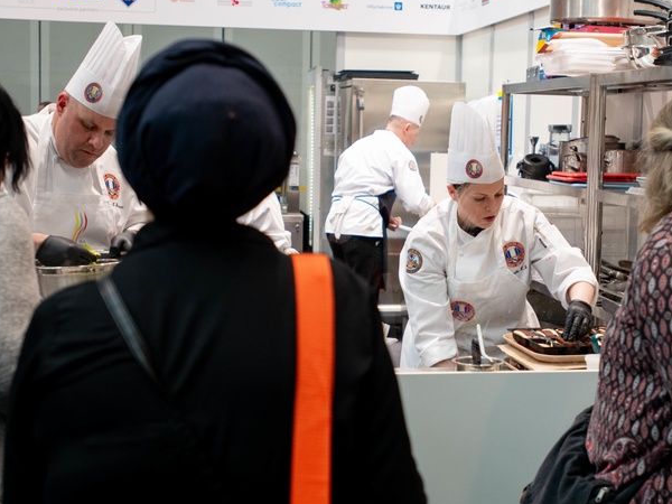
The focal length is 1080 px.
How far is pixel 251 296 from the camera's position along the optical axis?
117 cm

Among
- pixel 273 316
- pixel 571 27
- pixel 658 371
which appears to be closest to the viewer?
pixel 273 316

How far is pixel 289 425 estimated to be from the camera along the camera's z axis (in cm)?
114

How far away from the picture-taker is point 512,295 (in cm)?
332

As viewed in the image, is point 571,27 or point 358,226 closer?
point 571,27

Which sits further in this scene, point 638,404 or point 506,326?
point 506,326

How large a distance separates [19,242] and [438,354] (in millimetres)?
1620

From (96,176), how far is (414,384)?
3.59 feet

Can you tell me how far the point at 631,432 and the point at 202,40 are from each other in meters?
1.01

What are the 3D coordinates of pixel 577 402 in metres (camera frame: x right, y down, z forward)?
(0.57, 0.36, 2.55)

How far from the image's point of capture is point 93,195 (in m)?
2.95

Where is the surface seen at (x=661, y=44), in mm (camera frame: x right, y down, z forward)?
(1020, -651, 3384)

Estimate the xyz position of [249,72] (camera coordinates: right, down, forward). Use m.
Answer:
(-0.09, -0.20, 1.20)

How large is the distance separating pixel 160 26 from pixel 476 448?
4908 mm

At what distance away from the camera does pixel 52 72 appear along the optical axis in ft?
22.9

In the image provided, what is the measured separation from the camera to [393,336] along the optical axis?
4.28 meters

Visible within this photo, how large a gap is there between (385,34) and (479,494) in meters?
5.80

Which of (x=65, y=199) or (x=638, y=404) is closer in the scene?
(x=638, y=404)

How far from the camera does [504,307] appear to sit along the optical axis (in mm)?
3316

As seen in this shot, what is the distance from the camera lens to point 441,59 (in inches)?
320

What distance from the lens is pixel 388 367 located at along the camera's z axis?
1.24 metres

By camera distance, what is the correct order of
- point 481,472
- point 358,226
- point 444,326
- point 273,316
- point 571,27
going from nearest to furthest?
1. point 273,316
2. point 481,472
3. point 444,326
4. point 571,27
5. point 358,226

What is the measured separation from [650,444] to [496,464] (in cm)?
79
